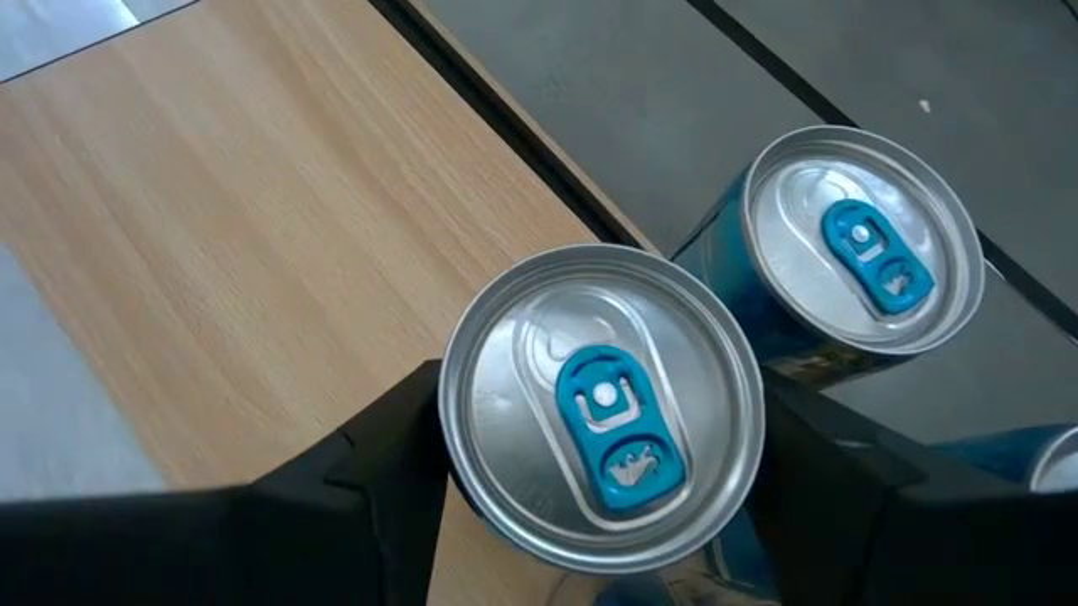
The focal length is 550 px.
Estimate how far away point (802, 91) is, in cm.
152.9
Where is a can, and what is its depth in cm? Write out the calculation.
Pixel: (600, 389)
Edges: (601, 244), (601, 573)
Apparent size = 573 - 244 = 329 px
True size ≈ 5.3 cm
Distance = focal length * true size / apparent size = 550 * 5.3 / 329 = 8.9 cm
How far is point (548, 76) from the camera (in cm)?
142.7
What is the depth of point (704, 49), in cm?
153.8
